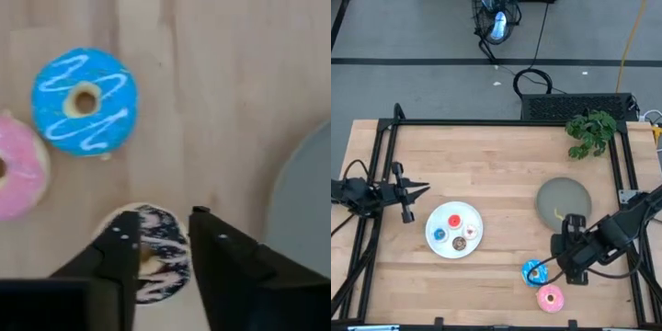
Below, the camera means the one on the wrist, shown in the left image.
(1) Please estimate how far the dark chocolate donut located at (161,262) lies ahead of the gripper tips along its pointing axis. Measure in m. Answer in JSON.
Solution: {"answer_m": 0.095}
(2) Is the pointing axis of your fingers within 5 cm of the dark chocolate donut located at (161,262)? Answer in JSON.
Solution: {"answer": false}
